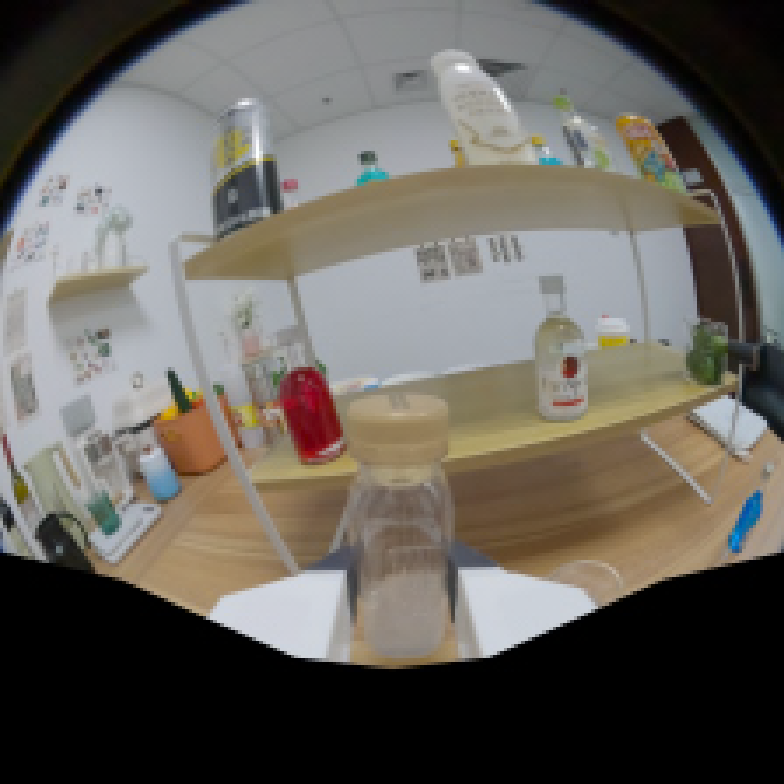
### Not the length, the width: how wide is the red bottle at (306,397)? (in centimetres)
3.2 centimetres

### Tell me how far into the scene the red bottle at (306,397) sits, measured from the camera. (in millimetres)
203 millimetres

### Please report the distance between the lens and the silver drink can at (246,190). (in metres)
0.154 metres

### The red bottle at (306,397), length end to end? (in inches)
2.7 inches

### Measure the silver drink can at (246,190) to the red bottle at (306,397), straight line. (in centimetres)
15.3 centimetres

